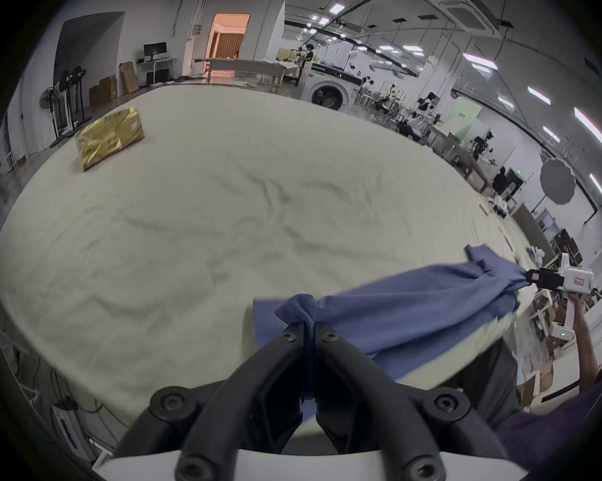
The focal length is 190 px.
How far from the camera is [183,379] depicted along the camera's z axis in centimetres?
11.3

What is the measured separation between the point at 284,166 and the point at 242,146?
0.10 m

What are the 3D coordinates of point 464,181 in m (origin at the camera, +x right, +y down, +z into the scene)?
(1.086, -0.401, 0.930)

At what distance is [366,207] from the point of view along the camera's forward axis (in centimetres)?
32.9

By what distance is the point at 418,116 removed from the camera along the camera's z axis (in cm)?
364.3

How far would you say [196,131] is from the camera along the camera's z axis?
34.7cm

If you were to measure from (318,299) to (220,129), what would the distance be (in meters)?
0.42

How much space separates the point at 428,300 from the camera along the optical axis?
20.8 cm

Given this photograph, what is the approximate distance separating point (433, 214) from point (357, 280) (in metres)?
0.34

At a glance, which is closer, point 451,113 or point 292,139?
point 292,139

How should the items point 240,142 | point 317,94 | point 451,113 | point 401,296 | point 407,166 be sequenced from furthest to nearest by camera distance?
1. point 451,113
2. point 317,94
3. point 407,166
4. point 240,142
5. point 401,296

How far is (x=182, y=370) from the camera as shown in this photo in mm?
117

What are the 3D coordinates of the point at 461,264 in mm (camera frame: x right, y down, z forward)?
(329, 50, 302)

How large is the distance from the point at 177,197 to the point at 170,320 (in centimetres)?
16.3

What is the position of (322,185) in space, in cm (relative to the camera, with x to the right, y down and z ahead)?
(3.9, -9.9, 33.2)

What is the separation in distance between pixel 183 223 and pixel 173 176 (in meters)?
0.10

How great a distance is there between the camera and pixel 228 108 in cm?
49.0

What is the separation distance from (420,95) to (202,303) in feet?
26.32

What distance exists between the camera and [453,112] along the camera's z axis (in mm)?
3516

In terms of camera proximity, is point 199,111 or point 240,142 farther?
point 199,111

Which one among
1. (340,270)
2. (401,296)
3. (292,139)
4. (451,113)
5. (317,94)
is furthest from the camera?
(451,113)

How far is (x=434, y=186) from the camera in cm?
55.6

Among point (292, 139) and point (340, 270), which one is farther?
point (292, 139)
